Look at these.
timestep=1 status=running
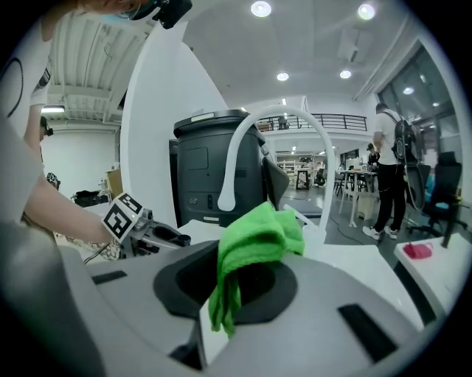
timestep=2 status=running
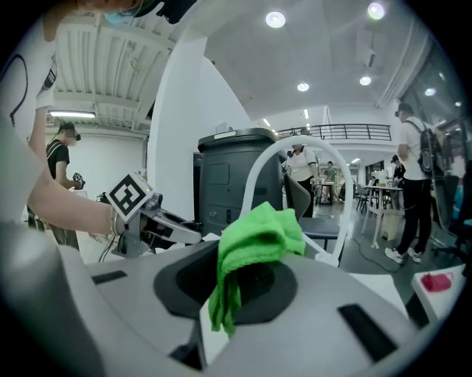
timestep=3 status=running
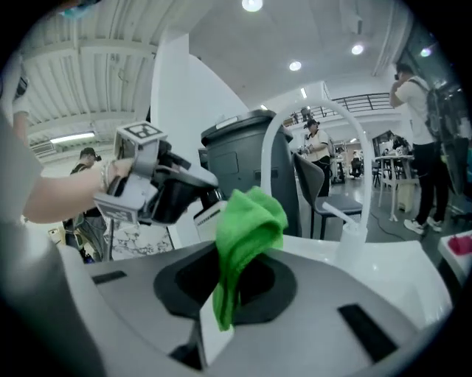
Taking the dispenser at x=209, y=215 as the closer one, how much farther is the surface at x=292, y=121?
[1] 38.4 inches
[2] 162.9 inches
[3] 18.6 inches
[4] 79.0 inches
2

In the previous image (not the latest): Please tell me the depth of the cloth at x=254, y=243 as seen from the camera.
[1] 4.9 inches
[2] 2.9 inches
2

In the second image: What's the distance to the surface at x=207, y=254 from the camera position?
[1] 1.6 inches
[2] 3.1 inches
2

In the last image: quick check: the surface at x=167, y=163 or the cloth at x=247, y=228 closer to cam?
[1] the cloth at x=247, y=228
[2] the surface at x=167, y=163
1

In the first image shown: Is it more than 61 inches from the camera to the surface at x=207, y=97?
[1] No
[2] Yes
2

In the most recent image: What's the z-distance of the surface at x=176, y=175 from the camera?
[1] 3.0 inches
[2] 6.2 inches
2

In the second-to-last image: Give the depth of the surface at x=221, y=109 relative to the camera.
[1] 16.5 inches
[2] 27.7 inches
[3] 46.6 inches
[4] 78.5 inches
4

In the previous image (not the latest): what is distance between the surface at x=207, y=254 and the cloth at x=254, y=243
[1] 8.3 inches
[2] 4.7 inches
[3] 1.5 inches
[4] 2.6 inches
3

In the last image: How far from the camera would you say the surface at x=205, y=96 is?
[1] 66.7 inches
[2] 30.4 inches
1

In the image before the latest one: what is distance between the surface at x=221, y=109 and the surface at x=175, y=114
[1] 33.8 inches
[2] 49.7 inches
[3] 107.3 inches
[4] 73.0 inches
4

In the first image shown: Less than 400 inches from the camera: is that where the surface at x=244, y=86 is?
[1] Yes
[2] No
1

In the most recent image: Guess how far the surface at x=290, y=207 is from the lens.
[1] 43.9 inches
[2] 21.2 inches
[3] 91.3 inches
2

